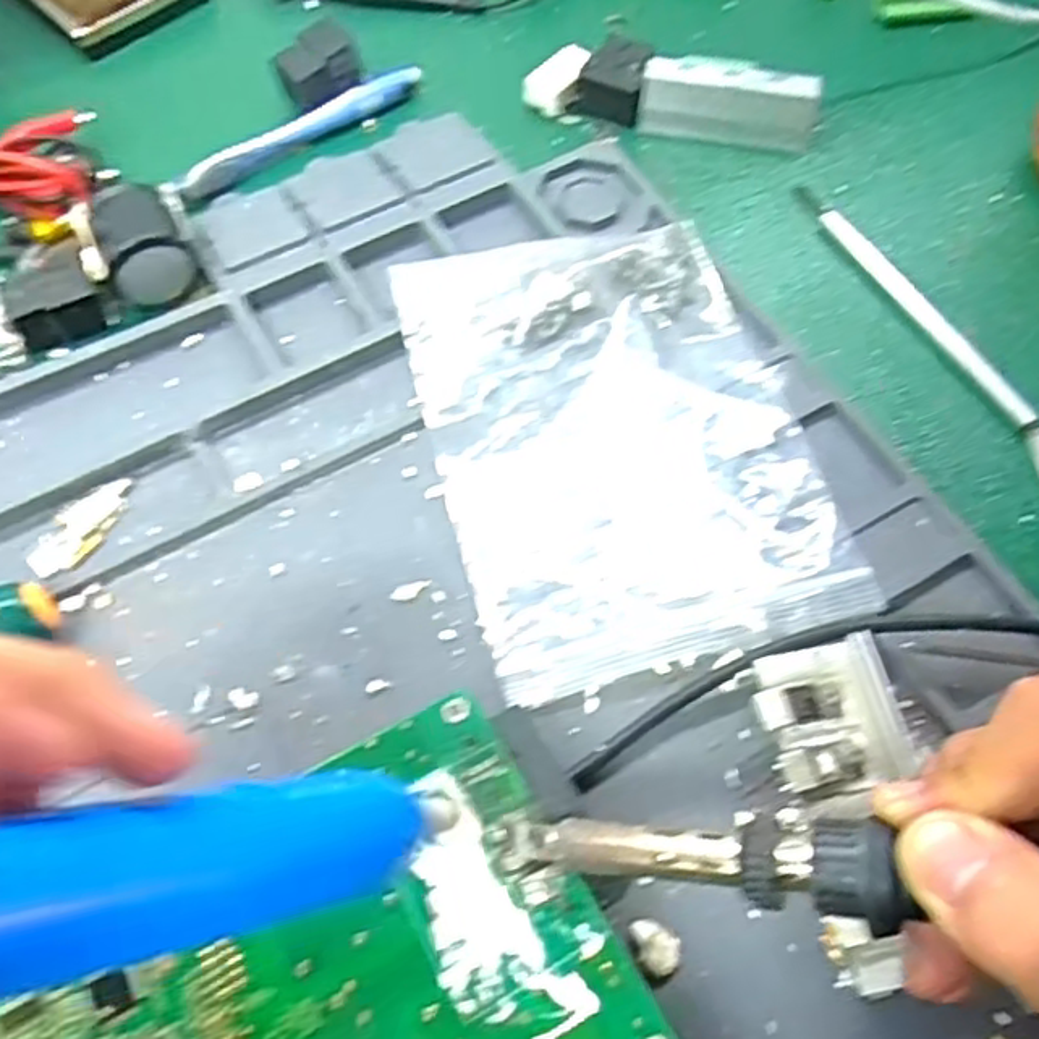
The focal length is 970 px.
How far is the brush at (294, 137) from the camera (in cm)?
40.2
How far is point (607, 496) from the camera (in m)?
0.32
